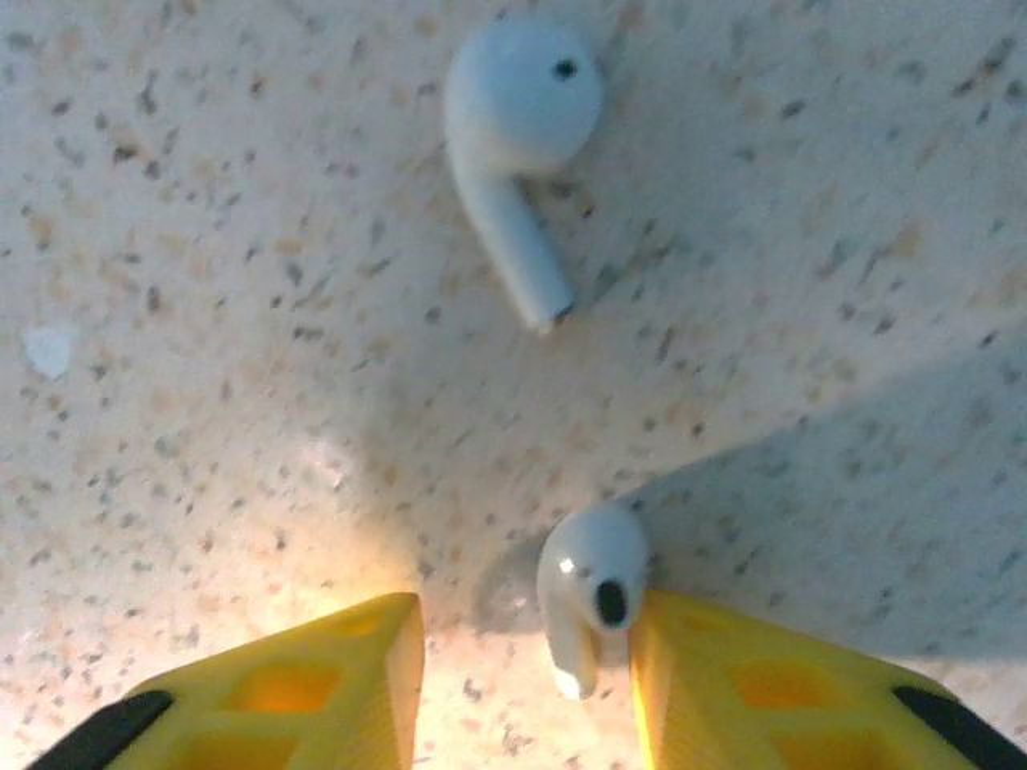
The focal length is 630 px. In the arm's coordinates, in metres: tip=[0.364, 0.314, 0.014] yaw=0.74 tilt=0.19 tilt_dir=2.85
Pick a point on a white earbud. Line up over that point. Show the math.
White earbud: pixel (594, 562)
Where the gripper would land: (526, 617)
Offset right in the picture ≈ 0.010 m
Offset up in the picture ≈ 0.014 m
Picture right, in the arm's axes = (cos(yaw), sin(yaw)) = (cos(0.74), sin(0.74)) = (0.738, 0.674)
Picture up, in the arm's axes = (-sin(yaw), cos(yaw)) = (-0.674, 0.738)
Move = offset right × picture right + offset up × picture up = 0.010 × (0.738, 0.674) + 0.014 × (-0.674, 0.738) = (-0.002, 0.017) m
Target = tip + move = (0.364, 0.314) + (-0.002, 0.017) = (0.362, 0.331) m
Length of the move = √((-0.002)² + 0.017²) = 0.017 m
Lined up to begin with (within 0.02 m)? 0.017 < 0.02, so yes
